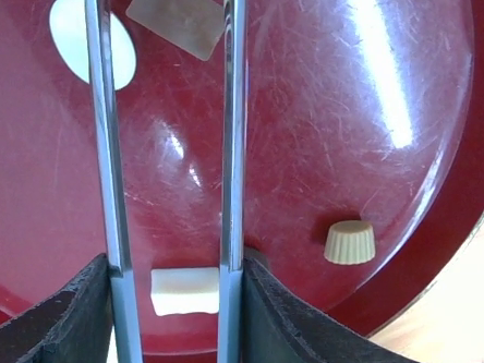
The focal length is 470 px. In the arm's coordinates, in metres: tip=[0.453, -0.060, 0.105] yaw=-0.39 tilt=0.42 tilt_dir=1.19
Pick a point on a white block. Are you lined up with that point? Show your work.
White block: at (183, 287)
Where the gripper would land: (177, 162)
Offset right in the image ≈ 0.004 m
Offset up in the image ≈ -0.064 m
Image right, in the arm's axes = (cos(yaw), sin(yaw)) = (cos(-0.39), sin(-0.39)) = (0.925, -0.380)
Image up, in the arm's axes = (-sin(yaw), cos(yaw)) = (0.380, 0.925)
Move = offset right × image right + offset up × image up = 0.004 × (0.925, -0.380) + (-0.064) × (0.380, 0.925) = (-0.021, -0.061) m
Goal = tip + move = (0.453, -0.060) + (-0.021, -0.061) = (0.432, -0.121) m
Length of the move = √((-0.021)² + (-0.061)²) = 0.065 m
Lined up (within 0.02 m)? 0.065 ≥ 0.02, so no
